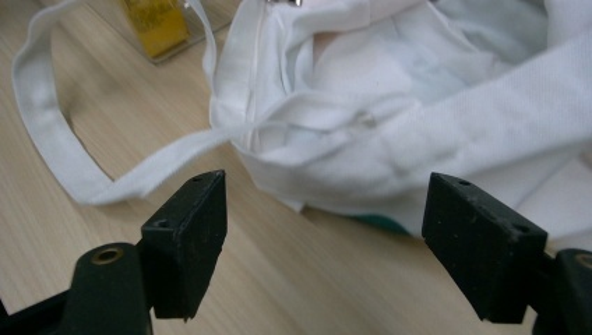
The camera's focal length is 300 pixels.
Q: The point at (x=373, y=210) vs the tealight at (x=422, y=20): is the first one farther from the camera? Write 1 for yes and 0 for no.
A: I can't tell, because I don't see any tealight.
Q: Locate a strap and estimate the distance from the camera (millimeters).
A: (x=48, y=131), 214 millimeters
Q: Please give distance of the point at (x=412, y=183) from the point at (x=472, y=62). I need it in millimeters.
A: Close to 158 millimeters.
Q: The point at (x=353, y=187) and the point at (x=561, y=258): which of them is farther from the lens?
A: The point at (x=353, y=187) is the farther one.
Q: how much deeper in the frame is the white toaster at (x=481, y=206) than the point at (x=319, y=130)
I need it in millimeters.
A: This image doesn't seem to have a white toaster in it.
